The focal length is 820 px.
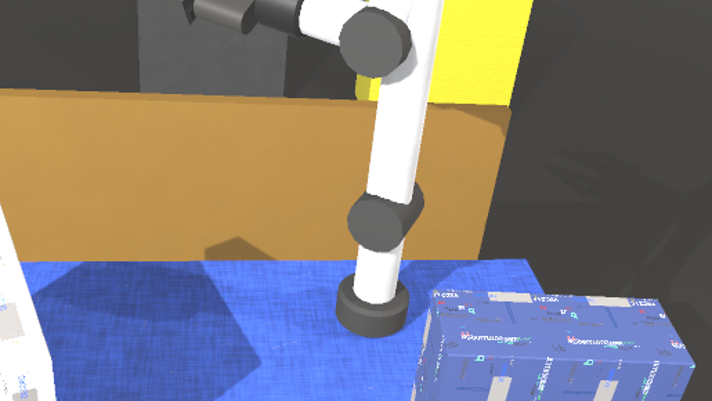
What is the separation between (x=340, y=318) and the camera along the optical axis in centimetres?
83.0

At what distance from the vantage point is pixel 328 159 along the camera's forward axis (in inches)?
41.23

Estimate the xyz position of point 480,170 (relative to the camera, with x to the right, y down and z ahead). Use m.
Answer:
(0.167, -0.040, 1.093)

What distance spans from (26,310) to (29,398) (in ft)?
0.204

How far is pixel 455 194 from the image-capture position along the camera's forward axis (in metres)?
1.107

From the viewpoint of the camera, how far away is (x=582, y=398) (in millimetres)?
544

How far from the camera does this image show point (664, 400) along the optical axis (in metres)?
0.549

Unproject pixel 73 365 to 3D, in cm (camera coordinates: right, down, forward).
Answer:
(-25.7, 15.1, 74.9)

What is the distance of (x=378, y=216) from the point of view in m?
0.752

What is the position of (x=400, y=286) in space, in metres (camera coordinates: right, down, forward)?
(0.046, 0.089, 0.843)

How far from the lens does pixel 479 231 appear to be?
3.768 feet

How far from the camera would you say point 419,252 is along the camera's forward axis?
1.152 metres

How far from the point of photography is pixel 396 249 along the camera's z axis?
78.6 centimetres

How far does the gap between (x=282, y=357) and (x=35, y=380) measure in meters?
0.286
